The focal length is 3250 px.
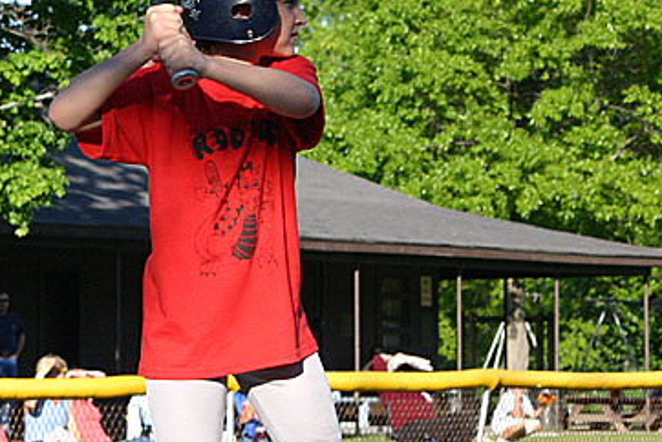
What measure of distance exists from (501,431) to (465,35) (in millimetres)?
40345

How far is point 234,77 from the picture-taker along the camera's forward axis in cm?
870

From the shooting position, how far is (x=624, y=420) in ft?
88.1

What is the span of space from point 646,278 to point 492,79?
5169mm

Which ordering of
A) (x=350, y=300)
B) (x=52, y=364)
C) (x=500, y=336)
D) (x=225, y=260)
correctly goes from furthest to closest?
(x=500, y=336) > (x=350, y=300) > (x=52, y=364) > (x=225, y=260)

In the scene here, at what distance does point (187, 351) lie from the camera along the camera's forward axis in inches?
357

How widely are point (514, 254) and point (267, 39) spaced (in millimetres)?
48147

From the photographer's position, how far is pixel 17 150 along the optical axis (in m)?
39.2

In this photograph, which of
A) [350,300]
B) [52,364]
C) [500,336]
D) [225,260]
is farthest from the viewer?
[500,336]

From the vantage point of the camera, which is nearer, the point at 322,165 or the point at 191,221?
the point at 191,221

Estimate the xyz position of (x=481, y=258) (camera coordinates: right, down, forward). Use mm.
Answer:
(2652, 659, 57264)

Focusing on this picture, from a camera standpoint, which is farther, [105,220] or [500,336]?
[500,336]

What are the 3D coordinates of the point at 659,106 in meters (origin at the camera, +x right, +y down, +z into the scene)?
(6.58, -2.29, 65.38)

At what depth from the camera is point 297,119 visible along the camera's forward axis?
30.3 ft

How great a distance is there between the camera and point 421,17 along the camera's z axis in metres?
67.7

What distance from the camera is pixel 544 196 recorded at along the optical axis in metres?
64.9

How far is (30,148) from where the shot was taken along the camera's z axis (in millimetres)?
39397

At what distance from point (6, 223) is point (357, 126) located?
23.8m

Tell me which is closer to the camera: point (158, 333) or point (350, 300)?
point (158, 333)

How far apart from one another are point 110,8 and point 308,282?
71.9 ft

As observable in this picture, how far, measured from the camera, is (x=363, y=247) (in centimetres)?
5293

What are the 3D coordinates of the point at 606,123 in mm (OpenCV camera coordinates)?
(5514, -1960, 65347)

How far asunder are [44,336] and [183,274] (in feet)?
154
